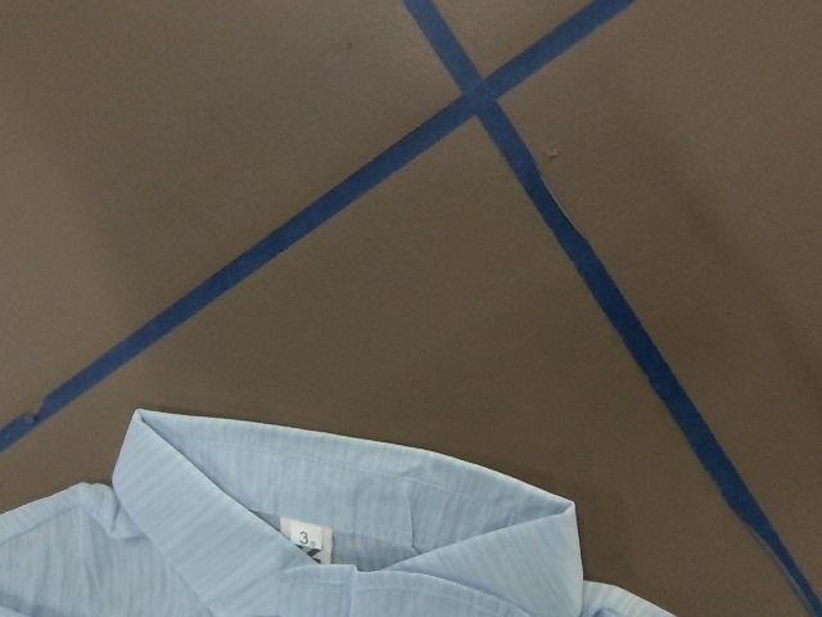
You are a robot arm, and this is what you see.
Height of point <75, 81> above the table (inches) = 0
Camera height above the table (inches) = 10
